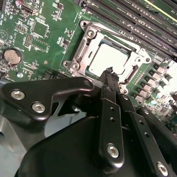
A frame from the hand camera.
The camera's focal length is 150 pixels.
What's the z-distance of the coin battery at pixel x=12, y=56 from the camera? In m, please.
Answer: The coin battery at pixel x=12, y=56 sits about 0.192 m away.
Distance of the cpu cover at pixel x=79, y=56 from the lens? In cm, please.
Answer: Around 18.7 cm.
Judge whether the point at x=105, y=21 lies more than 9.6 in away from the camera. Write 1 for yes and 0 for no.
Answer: 0
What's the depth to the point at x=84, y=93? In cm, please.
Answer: Around 10.6 cm.
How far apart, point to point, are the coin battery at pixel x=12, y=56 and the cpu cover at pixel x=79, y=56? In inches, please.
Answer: Around 3.4 in, point to point.
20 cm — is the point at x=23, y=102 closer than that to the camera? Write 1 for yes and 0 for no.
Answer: 1
